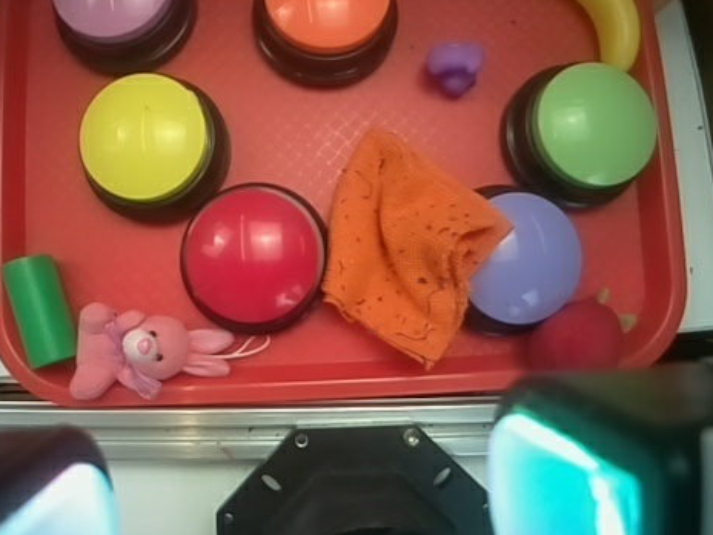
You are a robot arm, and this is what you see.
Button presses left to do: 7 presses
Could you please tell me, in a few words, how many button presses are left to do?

7 presses

which of pixel (85, 315) and the red tray at (305, 131) does the camera see from farther away

red tray at (305, 131)

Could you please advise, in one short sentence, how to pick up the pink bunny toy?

Grasp it gently around its soft body rather than pulling on its ears or the string.

What depth would a depth sensor at the camera report for the orange cloth at (411, 246)? Measure in millimetres.

274

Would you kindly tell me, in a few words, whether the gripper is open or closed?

It is open.

camera to the tiny lumpy purple toy at (454, 66) distance pls
Measure in millimetres.

294

Taking 200 millimeters as the threshold, is the blue button at (533, 259) beyond it from the camera? Reply YES or NO.

YES

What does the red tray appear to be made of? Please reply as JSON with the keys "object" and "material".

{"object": "red tray", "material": "plastic"}

